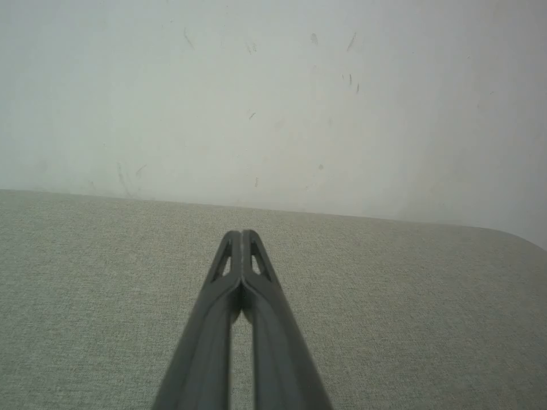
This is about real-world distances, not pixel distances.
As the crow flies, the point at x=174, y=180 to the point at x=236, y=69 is 9.5 in.
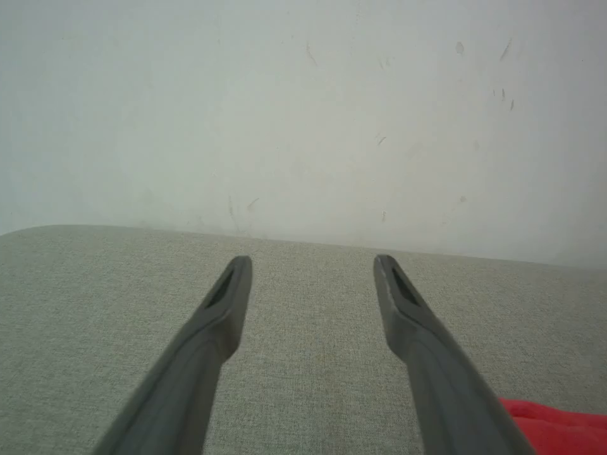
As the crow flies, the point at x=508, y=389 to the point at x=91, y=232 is 19.3 in.
